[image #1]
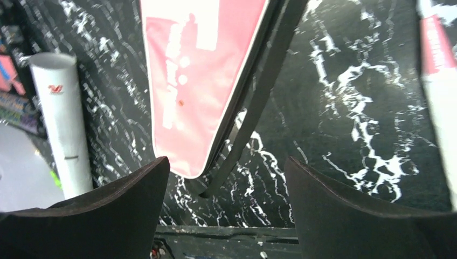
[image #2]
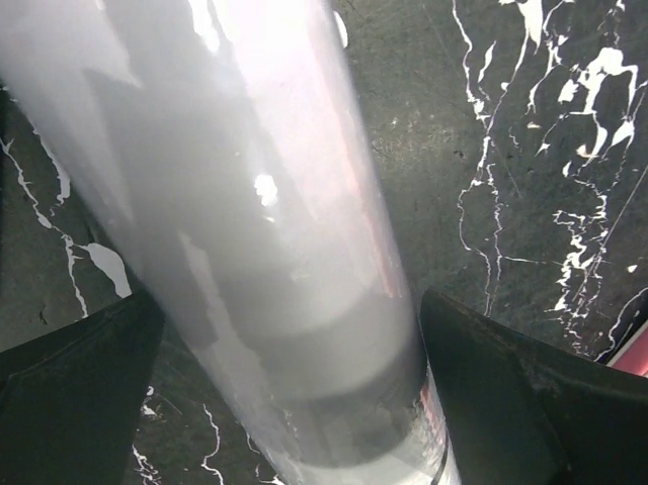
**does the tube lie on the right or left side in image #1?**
Left.

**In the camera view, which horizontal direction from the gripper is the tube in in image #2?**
Left.

